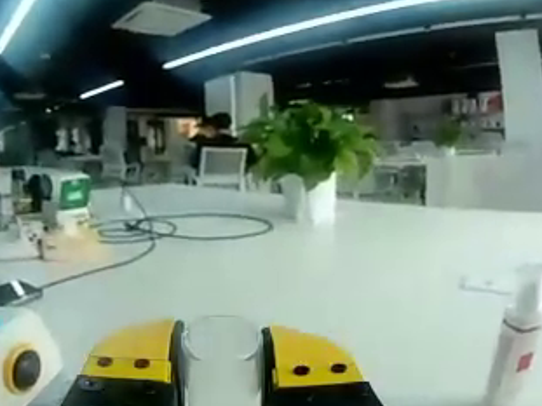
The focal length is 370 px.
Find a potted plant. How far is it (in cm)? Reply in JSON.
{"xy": [307, 142], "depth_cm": 84.8}
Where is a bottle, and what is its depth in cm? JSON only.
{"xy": [520, 330], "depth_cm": 17.4}
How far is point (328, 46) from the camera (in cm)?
454.6
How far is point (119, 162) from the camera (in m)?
4.902
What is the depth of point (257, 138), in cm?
93.6
